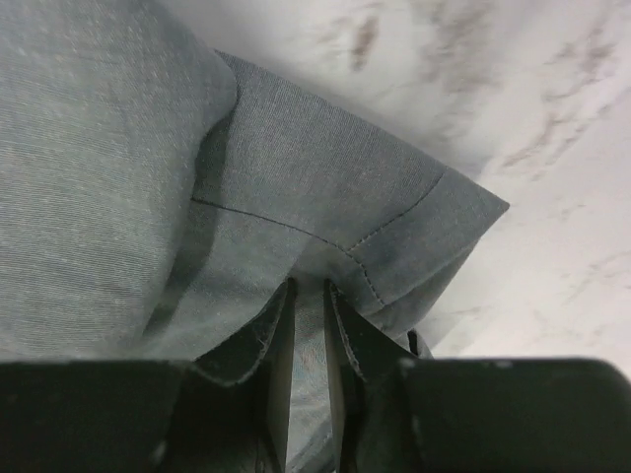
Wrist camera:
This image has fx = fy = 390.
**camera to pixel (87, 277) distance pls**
Close to 12.4 cm.

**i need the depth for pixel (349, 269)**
Maybe 15.4 cm.

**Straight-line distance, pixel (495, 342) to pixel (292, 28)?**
Best guess: 16.5 cm.

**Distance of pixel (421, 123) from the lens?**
Roughly 12.2 cm.

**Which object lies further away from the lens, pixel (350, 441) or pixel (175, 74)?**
Pixel (175, 74) is the more distant one.

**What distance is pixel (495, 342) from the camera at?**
Roughly 18.6 cm.

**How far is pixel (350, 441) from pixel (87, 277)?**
About 10.2 cm.

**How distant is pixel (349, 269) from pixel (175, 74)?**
That's roughly 9.2 cm.

